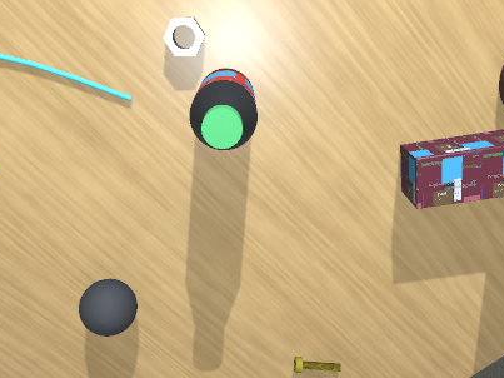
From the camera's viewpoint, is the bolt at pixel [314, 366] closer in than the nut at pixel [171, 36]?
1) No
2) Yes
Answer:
1
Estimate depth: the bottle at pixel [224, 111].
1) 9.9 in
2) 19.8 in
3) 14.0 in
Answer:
3
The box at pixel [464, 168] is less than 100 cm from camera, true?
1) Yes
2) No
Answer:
1
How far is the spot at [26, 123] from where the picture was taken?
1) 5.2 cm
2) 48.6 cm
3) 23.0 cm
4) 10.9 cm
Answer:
2
